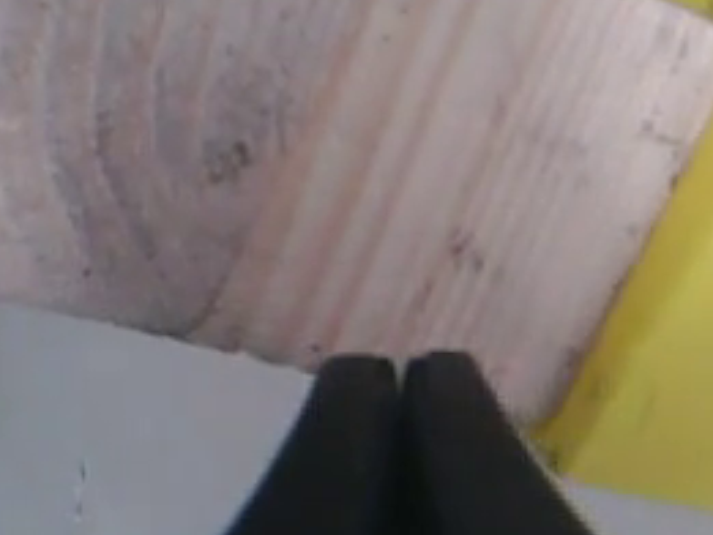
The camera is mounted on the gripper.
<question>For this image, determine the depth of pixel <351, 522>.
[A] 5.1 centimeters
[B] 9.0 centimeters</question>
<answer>[B]</answer>
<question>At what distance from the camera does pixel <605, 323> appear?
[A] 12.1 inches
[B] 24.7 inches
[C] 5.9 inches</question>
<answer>[C]</answer>
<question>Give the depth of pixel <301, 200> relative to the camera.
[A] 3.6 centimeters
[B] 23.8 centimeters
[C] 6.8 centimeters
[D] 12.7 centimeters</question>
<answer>[D]</answer>
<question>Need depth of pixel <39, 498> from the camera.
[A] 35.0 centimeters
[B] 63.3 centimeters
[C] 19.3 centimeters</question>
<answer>[B]</answer>
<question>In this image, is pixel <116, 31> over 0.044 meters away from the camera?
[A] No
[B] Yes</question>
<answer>[B]</answer>
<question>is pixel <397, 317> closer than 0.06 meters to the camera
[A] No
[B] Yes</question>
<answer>[A]</answer>
